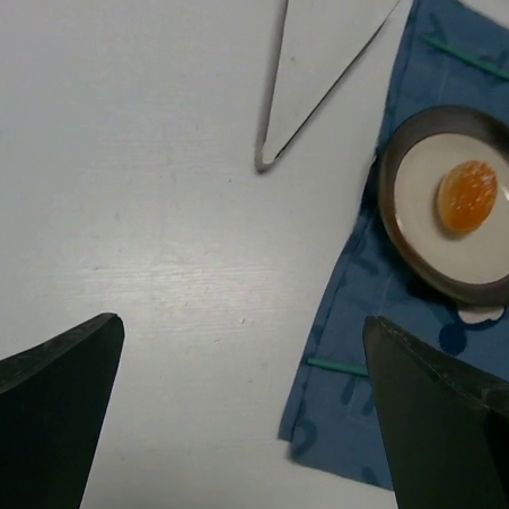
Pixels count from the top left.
Find the distance between the round metal plate located at (449, 119) and the camera. Round it.
=> Relative to the camera, the round metal plate located at (449, 119) sits at a depth of 19 inches.
What is the distance that the fingertips are from the blue cloth located at (328, 423)? Round it.
=> From the fingertips, the distance to the blue cloth located at (328, 423) comes to 11 inches.
How far do the fingertips need to slide left or right to match up with the round metal plate located at (449, 119)? Round it.
=> Laterally, the round metal plate located at (449, 119) lies away from the gripper tips by 8 inches to the right.
